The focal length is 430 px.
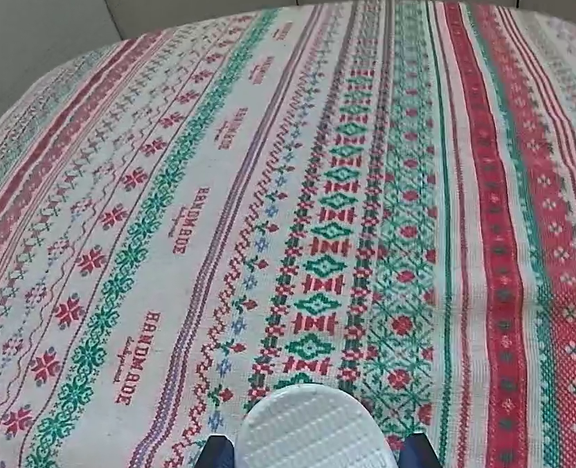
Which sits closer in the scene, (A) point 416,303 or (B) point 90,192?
(A) point 416,303

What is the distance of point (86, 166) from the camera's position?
262mm

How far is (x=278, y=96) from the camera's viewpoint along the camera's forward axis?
10.28 inches

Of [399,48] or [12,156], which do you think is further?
[12,156]

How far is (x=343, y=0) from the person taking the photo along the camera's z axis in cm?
73.0

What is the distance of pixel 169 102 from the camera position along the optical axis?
0.955 feet

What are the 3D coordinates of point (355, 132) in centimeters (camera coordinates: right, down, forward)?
(3.5, -5.5, 22.2)

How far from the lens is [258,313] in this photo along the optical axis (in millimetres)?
159

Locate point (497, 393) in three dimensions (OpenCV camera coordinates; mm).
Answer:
(68, 49, 119)

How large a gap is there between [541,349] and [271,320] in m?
0.10

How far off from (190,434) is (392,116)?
0.612 feet

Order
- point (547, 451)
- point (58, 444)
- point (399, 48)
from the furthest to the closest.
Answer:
point (399, 48), point (58, 444), point (547, 451)

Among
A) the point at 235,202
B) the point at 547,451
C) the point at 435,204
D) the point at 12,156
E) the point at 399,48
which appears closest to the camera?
the point at 547,451

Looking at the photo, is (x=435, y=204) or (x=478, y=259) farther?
(x=435, y=204)

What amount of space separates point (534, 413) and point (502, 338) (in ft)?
0.10

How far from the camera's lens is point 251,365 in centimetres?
14.3

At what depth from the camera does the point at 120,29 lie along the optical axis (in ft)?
2.79

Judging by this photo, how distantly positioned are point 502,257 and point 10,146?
393 mm

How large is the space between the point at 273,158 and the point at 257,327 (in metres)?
0.10

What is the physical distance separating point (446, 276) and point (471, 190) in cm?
5.1

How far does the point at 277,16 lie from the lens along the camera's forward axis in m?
0.37

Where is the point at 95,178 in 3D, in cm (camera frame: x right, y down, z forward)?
(-12.0, -4.0, 25.0)

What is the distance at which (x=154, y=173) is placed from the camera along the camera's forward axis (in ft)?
0.77
